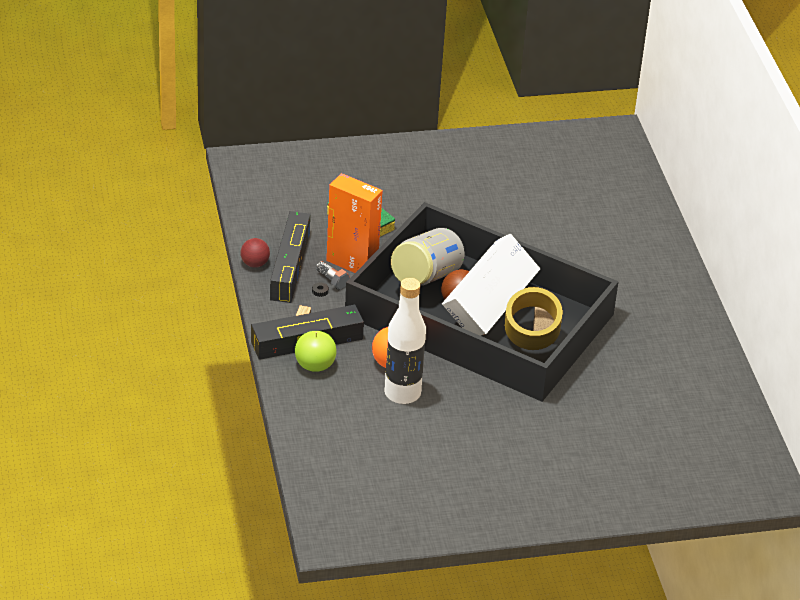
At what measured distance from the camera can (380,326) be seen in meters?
3.914

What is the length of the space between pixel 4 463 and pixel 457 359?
125.0cm

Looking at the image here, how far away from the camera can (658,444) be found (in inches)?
147.64

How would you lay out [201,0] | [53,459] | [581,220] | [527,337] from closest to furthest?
[527,337] < [581,220] < [53,459] < [201,0]

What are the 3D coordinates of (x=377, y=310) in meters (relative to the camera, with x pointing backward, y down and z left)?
(-3.896, 0.018, 0.038)

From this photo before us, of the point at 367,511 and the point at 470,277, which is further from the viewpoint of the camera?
the point at 470,277

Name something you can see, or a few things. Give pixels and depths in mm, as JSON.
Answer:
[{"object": "bolt", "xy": [333, 275], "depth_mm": 3990}]

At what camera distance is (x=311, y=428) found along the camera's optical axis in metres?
3.737

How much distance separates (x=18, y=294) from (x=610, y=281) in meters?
1.661

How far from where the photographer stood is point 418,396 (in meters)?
3.800

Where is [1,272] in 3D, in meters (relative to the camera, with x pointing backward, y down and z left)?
(-5.147, -0.061, 0.880)

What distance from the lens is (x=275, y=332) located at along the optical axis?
3845mm

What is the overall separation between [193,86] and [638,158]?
5.576 ft

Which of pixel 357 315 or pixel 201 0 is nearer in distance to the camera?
pixel 357 315

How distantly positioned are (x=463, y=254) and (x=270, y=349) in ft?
1.287

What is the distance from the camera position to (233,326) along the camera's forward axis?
5.052 meters

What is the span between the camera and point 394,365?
374.4 centimetres

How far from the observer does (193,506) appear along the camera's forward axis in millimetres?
4641
